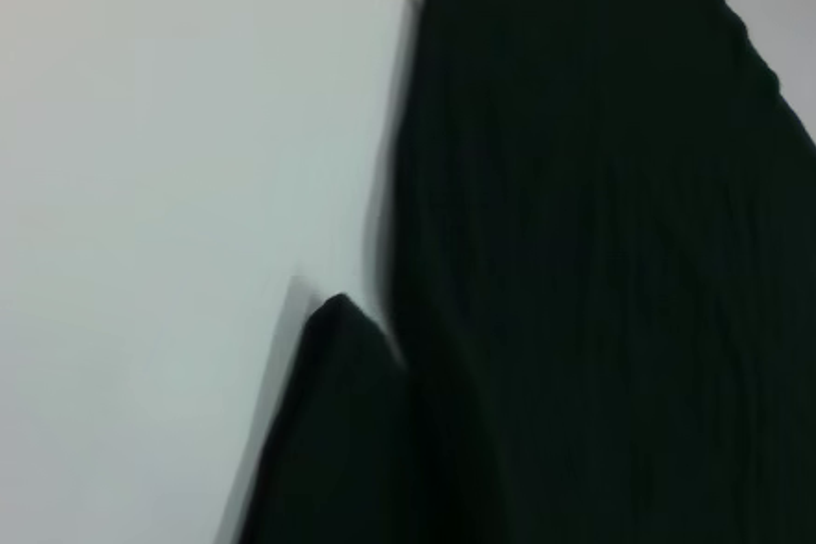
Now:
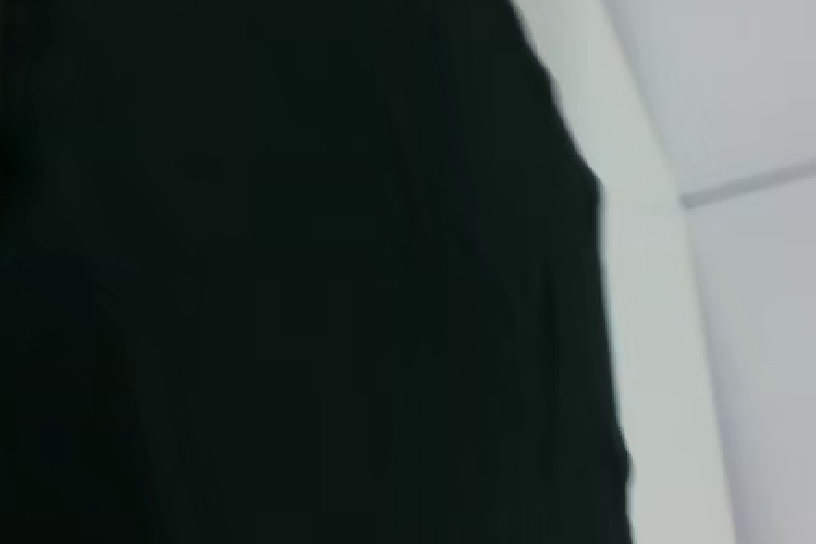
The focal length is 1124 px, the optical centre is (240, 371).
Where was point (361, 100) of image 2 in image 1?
[687, 283]
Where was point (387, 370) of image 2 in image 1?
[726, 529]
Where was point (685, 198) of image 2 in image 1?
out of view
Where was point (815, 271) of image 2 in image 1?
out of view
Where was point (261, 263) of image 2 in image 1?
[618, 448]
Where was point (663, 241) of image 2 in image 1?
out of view
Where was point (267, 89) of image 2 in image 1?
[611, 294]
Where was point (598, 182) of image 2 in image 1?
out of view
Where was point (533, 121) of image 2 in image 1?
out of view
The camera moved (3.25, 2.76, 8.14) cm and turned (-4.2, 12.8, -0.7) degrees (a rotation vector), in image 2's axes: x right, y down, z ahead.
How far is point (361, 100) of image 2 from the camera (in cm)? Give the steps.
In image 1: (687, 283)
Lens distortion: small
Corrected for the turn = (687, 283) rotated by (4.2, -12.8, 0.7) degrees = (419, 211)
Shift in y = 211 - 100 = 111 px
Pixels from centre = 211 - 371 = -160 px
Depth = (focal length * move down - pixels from centre * move ahead) / shift = (1124 * 2.76 - (-160) * 8.14) / 111 = (3102.24 - (-1302.4)) / 111 = 4404.64 / 111 = 39.7 cm
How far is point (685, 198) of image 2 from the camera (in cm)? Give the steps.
In image 1: out of view, so can't triangulate
Estimated depth ≈ 108.3 cm
